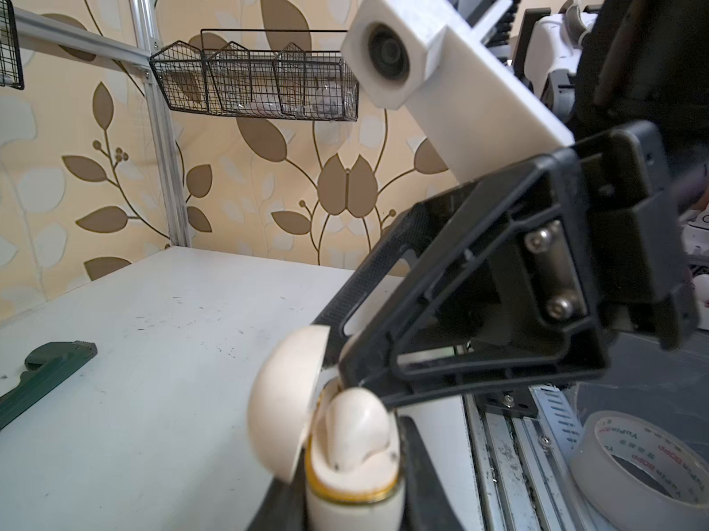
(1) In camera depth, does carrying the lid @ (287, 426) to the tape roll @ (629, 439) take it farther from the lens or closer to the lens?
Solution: farther
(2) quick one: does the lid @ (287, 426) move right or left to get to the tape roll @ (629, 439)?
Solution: right
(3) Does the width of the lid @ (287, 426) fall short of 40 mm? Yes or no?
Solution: yes
